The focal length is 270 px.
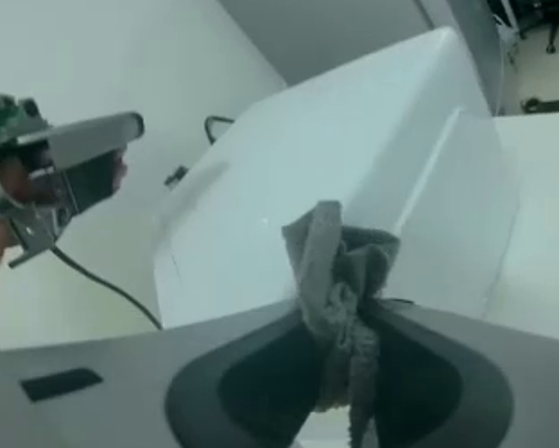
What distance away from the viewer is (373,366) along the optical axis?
9.6cm

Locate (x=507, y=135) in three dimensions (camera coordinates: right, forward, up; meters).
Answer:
(0.370, 0.323, 0.131)

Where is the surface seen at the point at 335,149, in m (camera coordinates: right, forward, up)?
(0.035, 0.165, 0.047)

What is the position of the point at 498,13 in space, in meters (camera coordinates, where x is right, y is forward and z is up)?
(1.766, 1.304, 1.701)

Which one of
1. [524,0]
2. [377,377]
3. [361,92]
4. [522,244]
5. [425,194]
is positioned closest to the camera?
[377,377]

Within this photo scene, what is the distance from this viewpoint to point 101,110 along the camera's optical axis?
699 millimetres

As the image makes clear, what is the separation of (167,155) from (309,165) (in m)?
0.725

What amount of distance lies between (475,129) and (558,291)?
7.90 inches

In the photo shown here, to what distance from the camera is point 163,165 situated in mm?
791

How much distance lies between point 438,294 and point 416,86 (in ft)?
0.501

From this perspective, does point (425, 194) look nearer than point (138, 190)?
Yes

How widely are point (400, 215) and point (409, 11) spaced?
511 millimetres

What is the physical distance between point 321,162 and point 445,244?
0.359 feet

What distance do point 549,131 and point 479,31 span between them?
385 mm

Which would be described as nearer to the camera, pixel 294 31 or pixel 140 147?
pixel 294 31

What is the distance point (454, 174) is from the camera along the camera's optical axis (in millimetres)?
167

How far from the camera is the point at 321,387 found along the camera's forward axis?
105mm

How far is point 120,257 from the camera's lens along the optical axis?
778 mm

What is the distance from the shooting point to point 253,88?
839 mm

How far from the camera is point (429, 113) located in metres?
0.147

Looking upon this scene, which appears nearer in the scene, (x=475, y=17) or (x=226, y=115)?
(x=475, y=17)

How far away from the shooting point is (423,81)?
14.2 cm

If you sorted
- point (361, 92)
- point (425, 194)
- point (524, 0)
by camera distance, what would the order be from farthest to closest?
point (524, 0), point (361, 92), point (425, 194)
